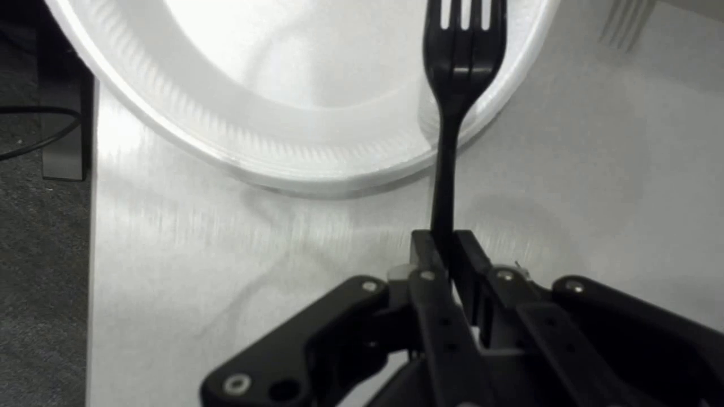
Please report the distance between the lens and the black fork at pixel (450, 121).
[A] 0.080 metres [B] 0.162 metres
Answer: [B]
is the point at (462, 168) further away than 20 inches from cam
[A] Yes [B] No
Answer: [B]
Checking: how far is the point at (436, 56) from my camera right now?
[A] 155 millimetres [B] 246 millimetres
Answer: [A]
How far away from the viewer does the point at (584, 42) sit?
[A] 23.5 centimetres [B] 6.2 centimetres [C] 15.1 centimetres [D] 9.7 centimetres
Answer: [A]
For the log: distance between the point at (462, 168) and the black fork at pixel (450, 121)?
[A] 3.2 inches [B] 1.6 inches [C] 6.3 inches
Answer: [A]
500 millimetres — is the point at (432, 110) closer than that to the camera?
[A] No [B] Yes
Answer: [B]
